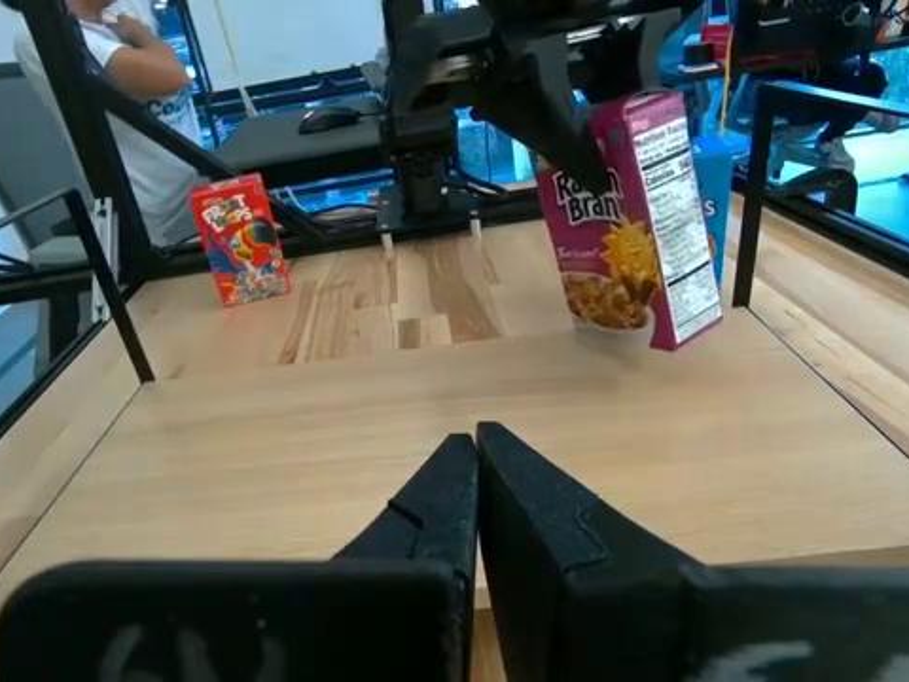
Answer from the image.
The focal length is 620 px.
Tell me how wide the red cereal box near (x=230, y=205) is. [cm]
Roughly 7.3 centimetres.

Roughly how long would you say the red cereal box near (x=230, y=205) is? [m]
0.126 metres.

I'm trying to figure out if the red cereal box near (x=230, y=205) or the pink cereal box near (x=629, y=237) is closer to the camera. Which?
Pretty sure it's the pink cereal box.

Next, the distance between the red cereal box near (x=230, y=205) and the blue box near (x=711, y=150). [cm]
42.9 centimetres or so.

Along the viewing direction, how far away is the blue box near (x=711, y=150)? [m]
0.433 metres or so.

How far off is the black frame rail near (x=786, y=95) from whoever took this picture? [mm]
I'd say 320 millimetres.

